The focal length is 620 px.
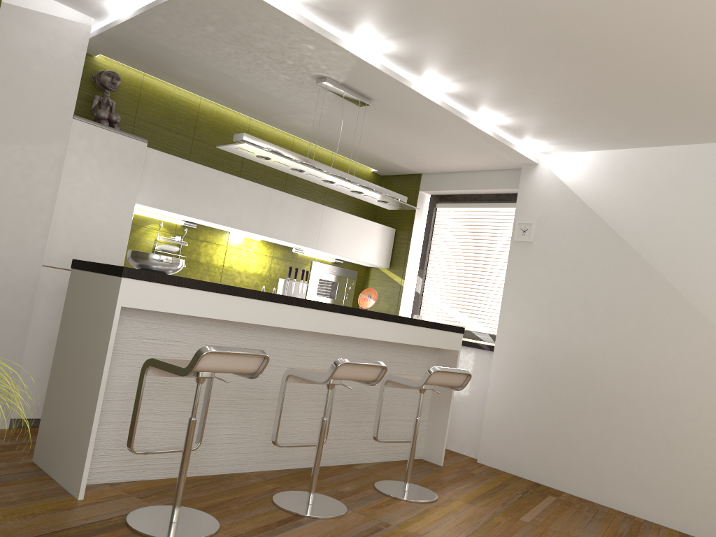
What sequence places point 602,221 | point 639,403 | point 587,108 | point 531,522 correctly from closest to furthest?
point 531,522 < point 587,108 < point 639,403 < point 602,221

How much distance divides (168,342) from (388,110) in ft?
7.98

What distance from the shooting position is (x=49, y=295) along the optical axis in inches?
161

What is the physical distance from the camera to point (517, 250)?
216 inches

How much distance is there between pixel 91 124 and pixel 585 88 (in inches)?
129

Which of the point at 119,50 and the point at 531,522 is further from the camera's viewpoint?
the point at 119,50

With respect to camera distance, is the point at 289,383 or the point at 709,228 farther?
the point at 709,228

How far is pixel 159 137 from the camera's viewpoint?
504 centimetres

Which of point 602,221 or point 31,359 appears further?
point 602,221

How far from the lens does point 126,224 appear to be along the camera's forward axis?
442cm

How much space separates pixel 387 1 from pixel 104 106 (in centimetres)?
240

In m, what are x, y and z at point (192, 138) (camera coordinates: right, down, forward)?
(-1.40, -1.11, 5.26)

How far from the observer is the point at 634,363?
4.63 metres

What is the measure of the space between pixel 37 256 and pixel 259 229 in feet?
6.12

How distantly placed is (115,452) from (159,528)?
2.29ft

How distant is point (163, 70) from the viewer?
15.4 feet

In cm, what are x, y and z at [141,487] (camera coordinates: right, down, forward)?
(-115, 116, 330)

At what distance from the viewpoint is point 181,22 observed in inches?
149

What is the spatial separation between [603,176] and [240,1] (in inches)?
126

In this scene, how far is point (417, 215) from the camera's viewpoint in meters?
6.55

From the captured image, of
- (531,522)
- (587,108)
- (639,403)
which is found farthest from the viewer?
(639,403)

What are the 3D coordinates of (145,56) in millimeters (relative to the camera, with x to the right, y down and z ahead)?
(-1532, -1527, 4478)

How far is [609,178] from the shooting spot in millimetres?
5012
